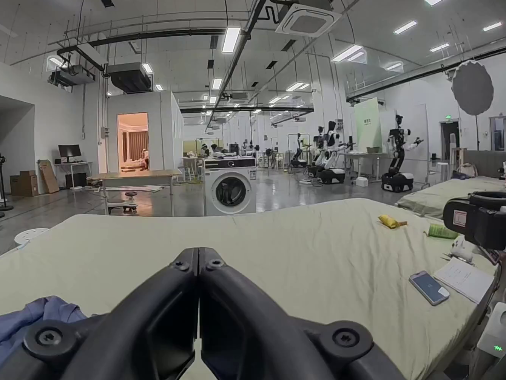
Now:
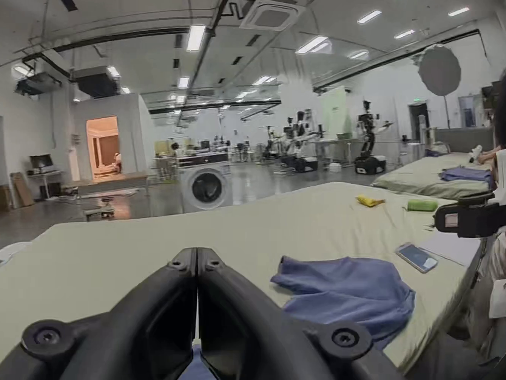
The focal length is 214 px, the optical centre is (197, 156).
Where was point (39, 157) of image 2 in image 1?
[68, 147]
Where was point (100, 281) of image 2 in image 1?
[109, 274]
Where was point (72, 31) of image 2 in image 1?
[108, 26]
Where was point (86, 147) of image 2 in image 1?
[115, 141]
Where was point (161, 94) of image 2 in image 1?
[193, 94]
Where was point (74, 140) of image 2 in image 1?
[104, 132]
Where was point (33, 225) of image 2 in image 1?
[55, 212]
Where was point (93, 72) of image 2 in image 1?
[126, 67]
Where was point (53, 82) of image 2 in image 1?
[86, 75]
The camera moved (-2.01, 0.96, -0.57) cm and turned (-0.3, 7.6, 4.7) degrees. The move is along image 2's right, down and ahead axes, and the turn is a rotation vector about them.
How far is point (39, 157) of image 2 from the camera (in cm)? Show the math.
Match in image 1: (68, 147)
Lens distortion: too large to triangulate
Estimated depth ≈ 497.7 cm
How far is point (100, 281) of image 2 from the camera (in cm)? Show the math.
Match in image 1: (109, 274)
Lens distortion: too large to triangulate
Estimated depth ≈ 54.7 cm
